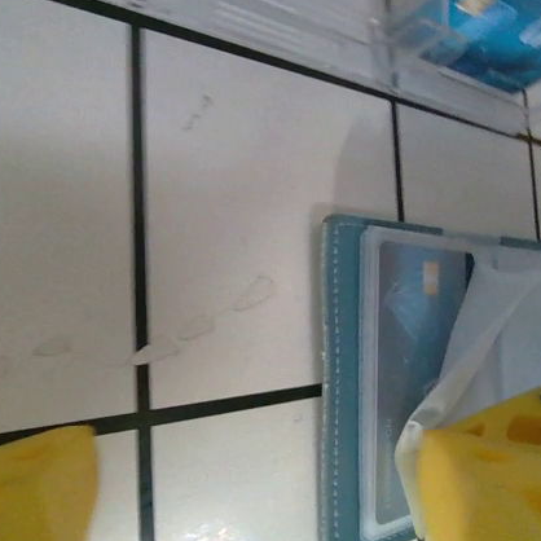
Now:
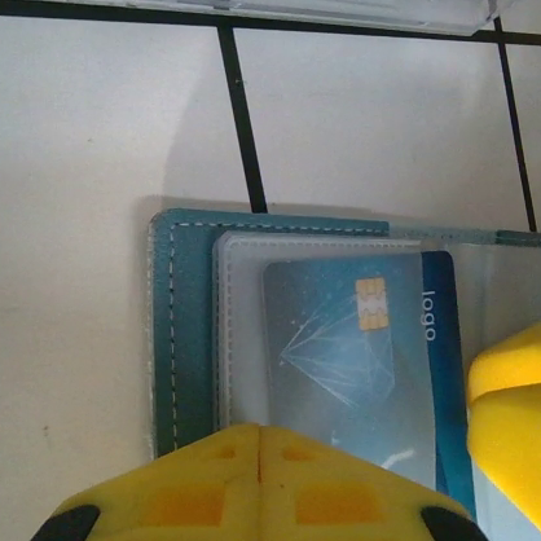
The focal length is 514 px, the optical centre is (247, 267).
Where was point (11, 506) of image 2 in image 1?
[276, 333]
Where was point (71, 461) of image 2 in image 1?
[304, 319]
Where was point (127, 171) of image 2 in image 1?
[345, 168]
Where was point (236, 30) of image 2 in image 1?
[398, 105]
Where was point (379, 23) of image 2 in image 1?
[468, 117]
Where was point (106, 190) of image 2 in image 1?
[335, 176]
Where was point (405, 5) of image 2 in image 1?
[482, 110]
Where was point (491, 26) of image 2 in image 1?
[525, 132]
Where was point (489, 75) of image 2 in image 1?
[522, 162]
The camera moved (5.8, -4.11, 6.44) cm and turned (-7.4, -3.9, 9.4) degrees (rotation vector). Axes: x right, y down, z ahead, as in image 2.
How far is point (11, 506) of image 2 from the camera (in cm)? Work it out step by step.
In image 1: (276, 333)
Lens distortion: small
Corrected for the turn = (276, 333) rotated by (7.4, 3.9, -9.4) degrees = (316, 258)
Parallax in x = 316 - 11 = 305 px
Pixels from centre = 316 - 247 = 69 px
Depth = (focal length * move right - pixels from centre * move ahead) / parallax = (514 * 5.8 - 69 * 6.44) / 305 = (2981.2 - 444.36) / 305 = 2536.84 / 305 = 8.3 cm
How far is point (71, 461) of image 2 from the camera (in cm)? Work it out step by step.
In image 1: (304, 319)
Lens distortion: small
Corrected for the turn = (304, 319) rotated by (7.4, 3.9, -9.4) degrees = (342, 240)
Parallax in x = 342 - 71 = 271 px
Pixels from centre = 342 - 247 = 95 px
Depth = (focal length * move right - pixels from centre * move ahead) / parallax = (514 * 5.8 - 95 * 6.44) / 271 = (2981.2 - 611.8) / 271 = 2369.4 / 271 = 8.7 cm
